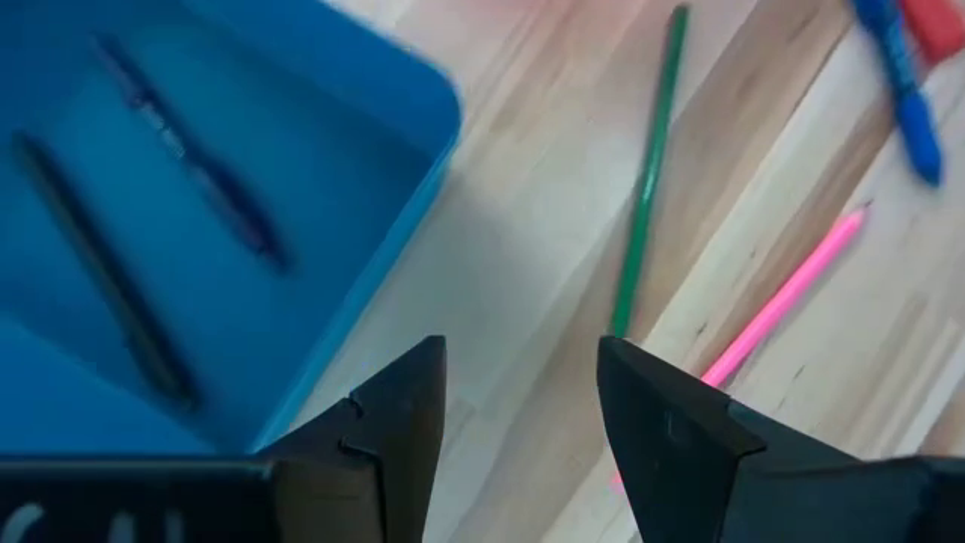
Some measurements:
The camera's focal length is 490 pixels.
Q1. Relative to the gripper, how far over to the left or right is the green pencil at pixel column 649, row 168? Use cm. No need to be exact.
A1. The side-to-side move that centers the gripper on the green pencil at pixel column 649, row 168 is 7 cm to the right.

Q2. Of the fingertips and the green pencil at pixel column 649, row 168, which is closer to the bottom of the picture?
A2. The fingertips are nearer the bottom of the picture than the green pencil at pixel column 649, row 168.

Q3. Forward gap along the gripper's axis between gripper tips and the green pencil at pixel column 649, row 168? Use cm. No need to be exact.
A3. The fingertips would come level with the green pencil at pixel column 649, row 168 after a forward move of 13 cm.

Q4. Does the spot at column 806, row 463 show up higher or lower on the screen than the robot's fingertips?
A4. The spot at column 806, row 463 is lower in the frame.

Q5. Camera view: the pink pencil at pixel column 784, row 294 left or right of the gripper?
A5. Horizontally, the pink pencil at pixel column 784, row 294 is offset from the gripper to the right.

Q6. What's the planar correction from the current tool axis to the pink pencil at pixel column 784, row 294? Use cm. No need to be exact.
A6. To center the pink pencil at pixel column 784, row 294 on the tool axis, the gripper moves 13 cm to the right and 3 cm down.

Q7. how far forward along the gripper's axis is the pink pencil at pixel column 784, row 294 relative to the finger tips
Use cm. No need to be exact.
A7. The forward distance from the fingertips along the approach axis to the pink pencil at pixel column 784, row 294 is 11 cm.

